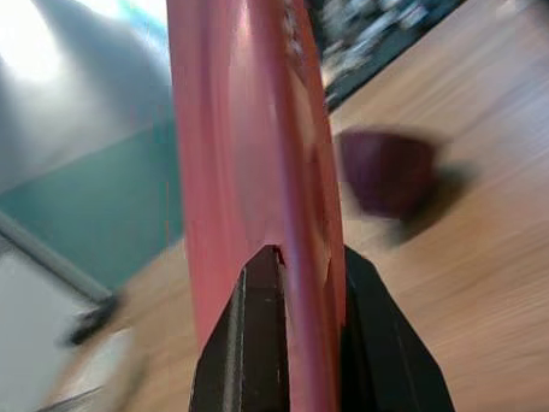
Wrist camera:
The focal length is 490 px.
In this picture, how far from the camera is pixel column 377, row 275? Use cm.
8.6cm or so.
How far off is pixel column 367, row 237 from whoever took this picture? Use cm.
The camera is 40.5cm from pixel column 367, row 237.
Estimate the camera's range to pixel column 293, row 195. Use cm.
Around 7.8cm.
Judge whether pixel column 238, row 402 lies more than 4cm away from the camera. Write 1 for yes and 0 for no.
1
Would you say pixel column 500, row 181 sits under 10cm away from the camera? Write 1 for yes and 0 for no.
0
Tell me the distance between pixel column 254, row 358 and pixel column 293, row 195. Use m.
~0.026m
